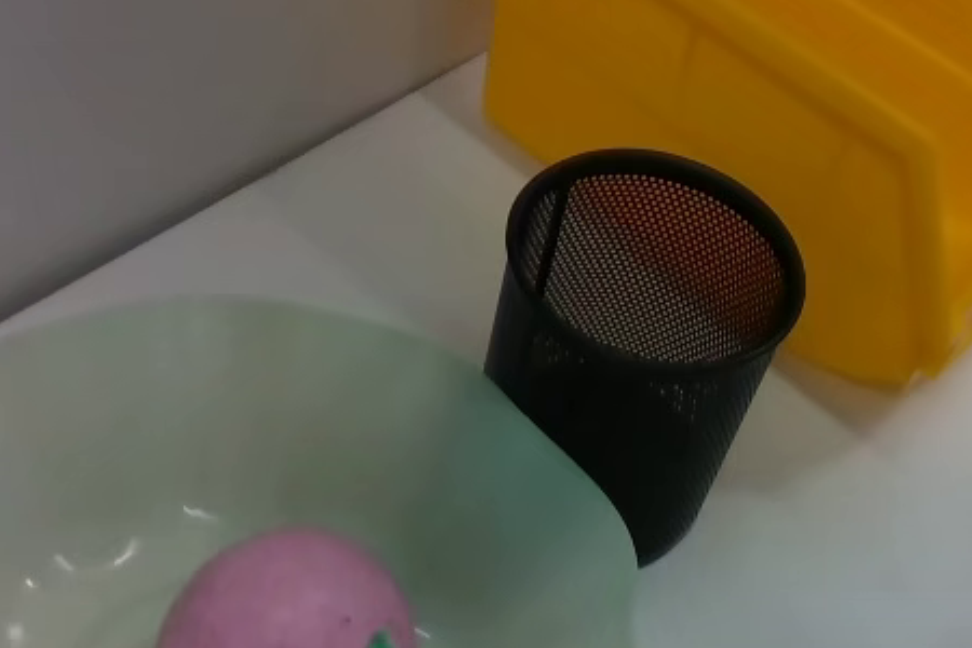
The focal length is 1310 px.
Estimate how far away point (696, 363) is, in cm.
33.4
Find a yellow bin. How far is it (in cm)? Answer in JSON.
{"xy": [893, 52], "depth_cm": 52.2}
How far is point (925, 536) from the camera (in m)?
0.447
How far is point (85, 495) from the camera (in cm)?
37.9
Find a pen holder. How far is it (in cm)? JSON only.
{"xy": [653, 288], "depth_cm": 42.0}
